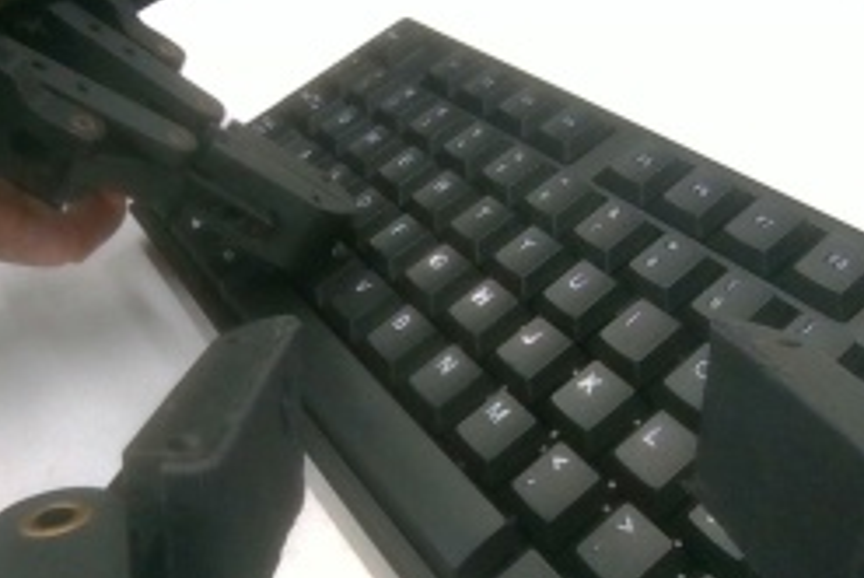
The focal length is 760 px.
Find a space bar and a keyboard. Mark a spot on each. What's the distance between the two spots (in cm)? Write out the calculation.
Space bar: pixel (425, 492), depth ≈ 16.0 cm
Keyboard: pixel (561, 243), depth ≈ 19.8 cm
Gap in the image plane ≈ 6.6 cm
Depth gap = 19.8 - 16.0 = 3.8 cm
Distance = sqrt(gap in the image plane^2 + depth gap^2) = sqrt(6.6^2 + 3.8^2) = 7.6 cm
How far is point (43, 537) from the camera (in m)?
0.063
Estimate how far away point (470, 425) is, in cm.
16.6
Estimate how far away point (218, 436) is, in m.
0.072
